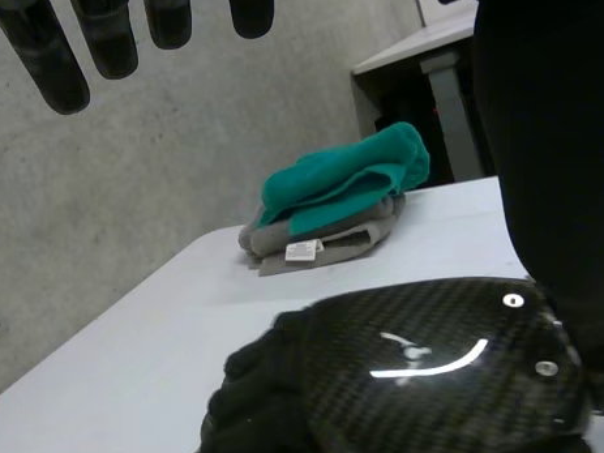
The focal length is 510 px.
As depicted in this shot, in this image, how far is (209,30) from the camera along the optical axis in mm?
1126

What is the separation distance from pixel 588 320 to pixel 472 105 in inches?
65.18

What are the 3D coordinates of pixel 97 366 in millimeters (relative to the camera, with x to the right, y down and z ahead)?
(-251, 171, 611)

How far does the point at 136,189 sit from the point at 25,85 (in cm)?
24.5

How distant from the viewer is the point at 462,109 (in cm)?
168.7

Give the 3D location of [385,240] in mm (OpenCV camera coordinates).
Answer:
(105, 18, 658)

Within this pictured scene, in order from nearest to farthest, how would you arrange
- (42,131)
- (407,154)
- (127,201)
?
(407,154), (42,131), (127,201)

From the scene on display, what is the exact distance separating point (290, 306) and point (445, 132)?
52.11 inches

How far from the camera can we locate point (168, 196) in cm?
95.3

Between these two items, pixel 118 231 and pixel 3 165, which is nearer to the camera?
pixel 3 165

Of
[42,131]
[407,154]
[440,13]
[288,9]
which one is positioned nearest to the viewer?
[407,154]

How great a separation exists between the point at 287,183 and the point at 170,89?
18.24 inches

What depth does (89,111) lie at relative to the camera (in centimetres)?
82.1

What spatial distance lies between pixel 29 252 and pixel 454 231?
0.574 m

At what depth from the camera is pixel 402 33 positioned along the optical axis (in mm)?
2334

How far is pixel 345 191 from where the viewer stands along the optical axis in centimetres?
64.6

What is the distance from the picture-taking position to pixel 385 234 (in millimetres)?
637

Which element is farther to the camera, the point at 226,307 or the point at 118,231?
the point at 118,231

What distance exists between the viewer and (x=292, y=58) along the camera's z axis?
56.48 inches

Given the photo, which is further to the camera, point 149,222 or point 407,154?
point 149,222

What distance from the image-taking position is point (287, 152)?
134.6 centimetres

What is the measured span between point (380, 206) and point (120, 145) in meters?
0.488

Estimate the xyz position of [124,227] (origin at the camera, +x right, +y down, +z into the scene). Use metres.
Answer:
(-0.303, 0.002, 0.854)
